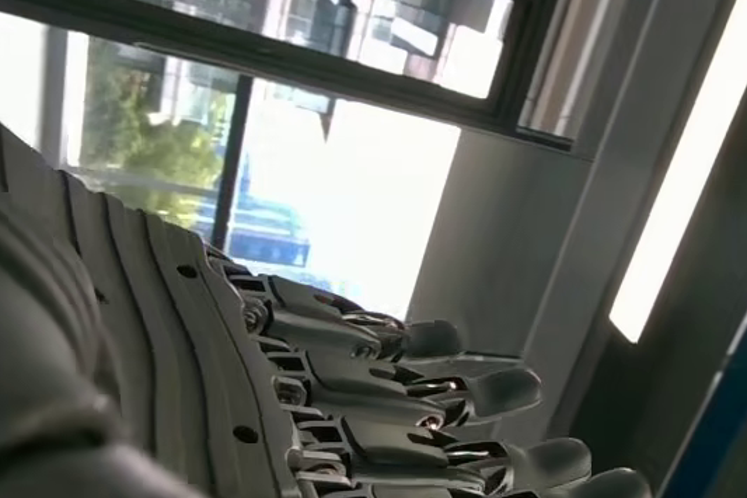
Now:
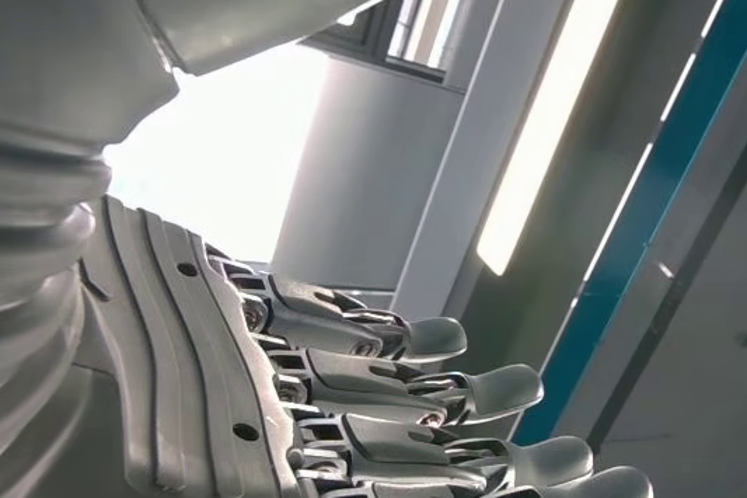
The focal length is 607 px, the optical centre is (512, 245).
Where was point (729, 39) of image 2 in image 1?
out of view
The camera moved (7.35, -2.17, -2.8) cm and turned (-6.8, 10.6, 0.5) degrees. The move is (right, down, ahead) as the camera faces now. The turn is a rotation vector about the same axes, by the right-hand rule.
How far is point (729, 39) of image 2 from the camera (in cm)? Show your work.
Match in image 1: out of view, so can't triangulate
Depth ≈ 163.9 cm
